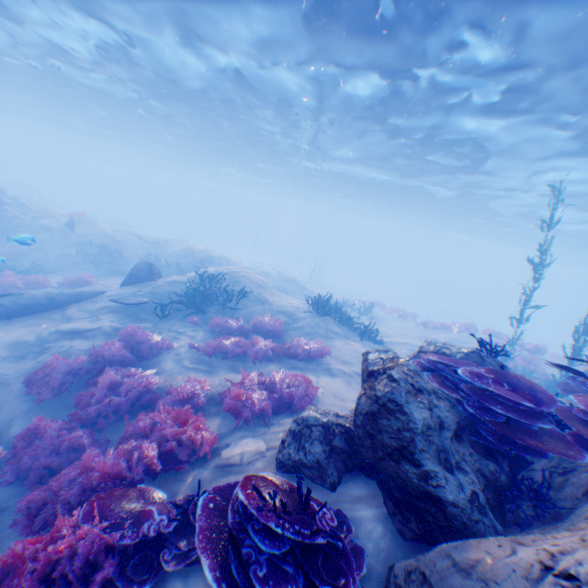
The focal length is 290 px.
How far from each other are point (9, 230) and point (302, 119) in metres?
20.8

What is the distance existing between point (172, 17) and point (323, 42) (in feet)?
20.5

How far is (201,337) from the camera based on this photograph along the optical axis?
9914 millimetres

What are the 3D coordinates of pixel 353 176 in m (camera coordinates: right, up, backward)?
(5.80, 11.47, -28.78)

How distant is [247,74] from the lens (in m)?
14.7

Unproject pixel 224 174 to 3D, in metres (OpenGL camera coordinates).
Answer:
(-10.62, 18.36, -45.03)

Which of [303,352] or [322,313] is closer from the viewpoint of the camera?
[303,352]

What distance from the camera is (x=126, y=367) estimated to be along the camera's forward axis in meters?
7.39

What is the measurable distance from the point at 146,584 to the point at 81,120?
43744 mm

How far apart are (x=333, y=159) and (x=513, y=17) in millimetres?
17247

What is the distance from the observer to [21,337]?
8.98 metres

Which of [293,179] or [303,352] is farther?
[293,179]

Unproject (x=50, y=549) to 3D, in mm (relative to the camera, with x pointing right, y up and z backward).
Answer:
(-2387, -2504, -2877)

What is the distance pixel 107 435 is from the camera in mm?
6207

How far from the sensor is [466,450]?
3.58 metres

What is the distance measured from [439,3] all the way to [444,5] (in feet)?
0.56

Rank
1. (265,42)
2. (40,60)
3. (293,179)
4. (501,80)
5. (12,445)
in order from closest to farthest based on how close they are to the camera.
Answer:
(12,445), (501,80), (265,42), (40,60), (293,179)

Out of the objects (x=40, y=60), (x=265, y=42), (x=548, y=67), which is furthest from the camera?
(x=40, y=60)

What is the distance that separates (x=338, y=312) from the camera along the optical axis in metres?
13.4

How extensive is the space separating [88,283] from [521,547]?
55.7 feet

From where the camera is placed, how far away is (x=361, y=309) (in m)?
21.7

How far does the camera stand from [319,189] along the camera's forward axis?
3922 centimetres

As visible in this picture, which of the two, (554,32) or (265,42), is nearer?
(554,32)
